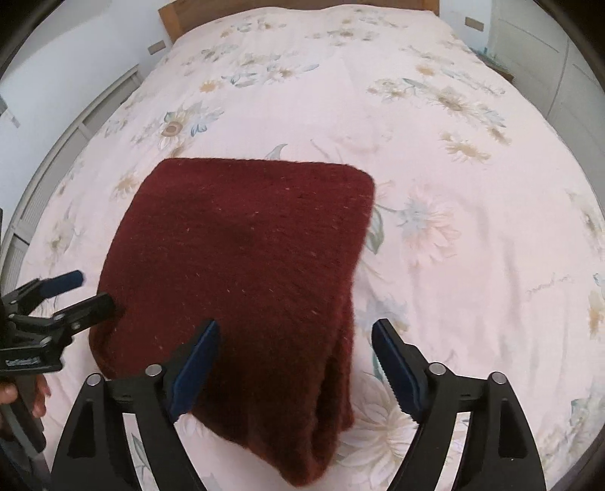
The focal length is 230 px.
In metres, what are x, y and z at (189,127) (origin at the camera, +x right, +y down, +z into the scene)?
(-0.213, -0.255, 0.371)

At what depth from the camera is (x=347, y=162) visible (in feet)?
0.863

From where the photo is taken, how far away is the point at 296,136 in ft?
0.976

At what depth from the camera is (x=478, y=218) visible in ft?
0.676

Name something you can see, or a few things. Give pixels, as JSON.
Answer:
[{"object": "wooden headboard", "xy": [170, 11]}]

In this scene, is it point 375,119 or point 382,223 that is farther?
point 375,119

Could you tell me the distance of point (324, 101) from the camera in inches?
13.12

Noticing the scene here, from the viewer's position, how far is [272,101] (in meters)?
0.360

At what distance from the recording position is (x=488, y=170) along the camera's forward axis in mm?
227

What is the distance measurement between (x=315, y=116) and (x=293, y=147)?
84 mm

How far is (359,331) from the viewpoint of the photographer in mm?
191

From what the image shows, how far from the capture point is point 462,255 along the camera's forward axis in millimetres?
195

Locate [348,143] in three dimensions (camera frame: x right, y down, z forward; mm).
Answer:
(67, -152, 278)

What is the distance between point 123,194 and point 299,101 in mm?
356

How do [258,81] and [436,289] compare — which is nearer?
[436,289]

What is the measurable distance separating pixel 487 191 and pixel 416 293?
0.582 ft

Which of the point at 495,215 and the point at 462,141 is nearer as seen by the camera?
the point at 495,215

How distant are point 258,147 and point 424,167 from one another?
8.74 inches
